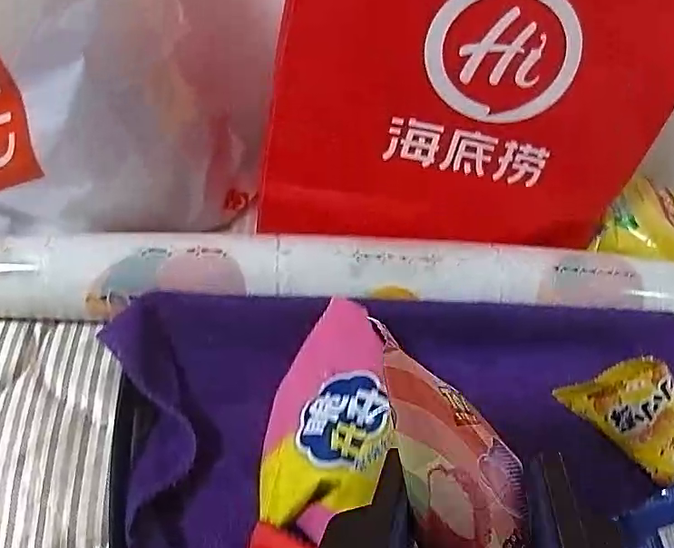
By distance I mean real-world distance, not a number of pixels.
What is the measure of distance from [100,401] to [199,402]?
54mm

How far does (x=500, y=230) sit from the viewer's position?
343 millimetres

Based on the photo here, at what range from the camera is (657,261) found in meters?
0.343

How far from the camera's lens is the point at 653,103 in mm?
278

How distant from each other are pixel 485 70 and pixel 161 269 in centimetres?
19.2

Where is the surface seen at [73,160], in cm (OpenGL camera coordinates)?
(-13.2, 5.7, -25.1)

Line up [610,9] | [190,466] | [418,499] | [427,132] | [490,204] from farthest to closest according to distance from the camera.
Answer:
[490,204] → [427,132] → [610,9] → [190,466] → [418,499]

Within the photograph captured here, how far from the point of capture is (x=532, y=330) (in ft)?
0.995

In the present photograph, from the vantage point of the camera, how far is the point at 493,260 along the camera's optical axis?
306mm

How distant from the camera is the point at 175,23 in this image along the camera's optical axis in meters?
0.279

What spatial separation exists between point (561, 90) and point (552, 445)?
195 mm

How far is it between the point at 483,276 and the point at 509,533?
0.720 ft

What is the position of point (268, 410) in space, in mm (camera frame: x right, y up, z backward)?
(-34, -63, -259)

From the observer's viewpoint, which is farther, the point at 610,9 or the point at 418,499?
the point at 610,9

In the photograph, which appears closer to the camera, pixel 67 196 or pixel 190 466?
pixel 190 466

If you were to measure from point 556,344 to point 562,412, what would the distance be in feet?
0.140

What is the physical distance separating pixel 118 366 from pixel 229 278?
76 millimetres

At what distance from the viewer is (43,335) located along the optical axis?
0.279m

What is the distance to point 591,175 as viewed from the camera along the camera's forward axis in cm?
31.6

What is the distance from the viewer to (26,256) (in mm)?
258

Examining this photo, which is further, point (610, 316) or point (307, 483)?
point (610, 316)

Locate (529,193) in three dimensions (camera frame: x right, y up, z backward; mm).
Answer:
(116, 51, -325)

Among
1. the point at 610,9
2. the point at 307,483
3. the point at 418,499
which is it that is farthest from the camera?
the point at 610,9
